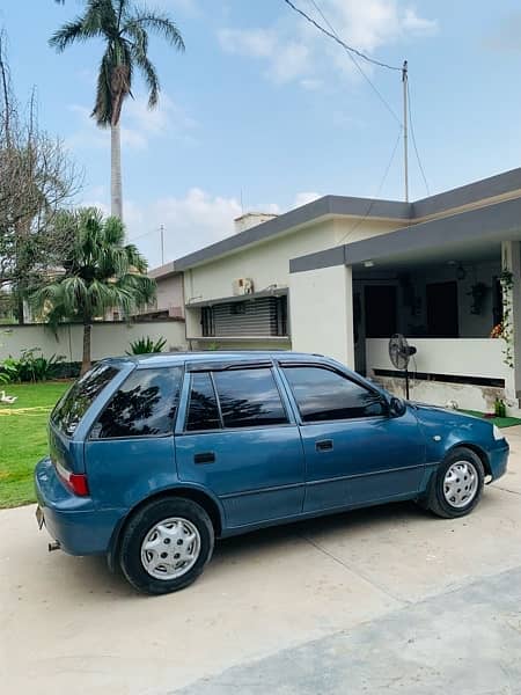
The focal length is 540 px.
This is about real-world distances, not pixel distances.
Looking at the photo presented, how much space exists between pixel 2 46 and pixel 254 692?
39.6ft

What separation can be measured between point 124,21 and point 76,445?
25.3 meters

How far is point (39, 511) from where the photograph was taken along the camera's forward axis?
154 inches

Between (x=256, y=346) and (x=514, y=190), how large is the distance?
8664mm

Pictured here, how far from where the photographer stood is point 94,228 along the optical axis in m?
16.5

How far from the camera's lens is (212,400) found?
396cm

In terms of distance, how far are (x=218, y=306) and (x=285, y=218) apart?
6742 millimetres

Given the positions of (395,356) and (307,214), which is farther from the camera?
(307,214)

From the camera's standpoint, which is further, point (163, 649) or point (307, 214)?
point (307, 214)

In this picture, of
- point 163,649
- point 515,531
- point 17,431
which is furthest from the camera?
point 17,431

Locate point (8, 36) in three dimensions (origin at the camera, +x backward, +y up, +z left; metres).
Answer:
(-10.70, 6.20, 5.03)

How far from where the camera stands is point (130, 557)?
350cm

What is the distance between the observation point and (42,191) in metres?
11.3

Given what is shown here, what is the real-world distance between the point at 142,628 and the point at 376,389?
2.57 m

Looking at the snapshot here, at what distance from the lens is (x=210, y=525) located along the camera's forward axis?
3.74 metres

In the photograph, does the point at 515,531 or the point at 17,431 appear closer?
the point at 515,531

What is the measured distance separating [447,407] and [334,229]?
523 centimetres

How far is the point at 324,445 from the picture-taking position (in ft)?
13.6

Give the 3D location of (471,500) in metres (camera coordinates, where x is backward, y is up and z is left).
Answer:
(-4.81, -1.38, -1.90)

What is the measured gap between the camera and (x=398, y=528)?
4562 millimetres

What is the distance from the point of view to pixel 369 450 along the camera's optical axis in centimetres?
431

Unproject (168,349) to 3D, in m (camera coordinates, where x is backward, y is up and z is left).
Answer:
(-22.12, -0.07, 3.80)

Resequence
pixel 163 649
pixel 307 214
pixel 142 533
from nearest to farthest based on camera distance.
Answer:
pixel 163 649 < pixel 142 533 < pixel 307 214
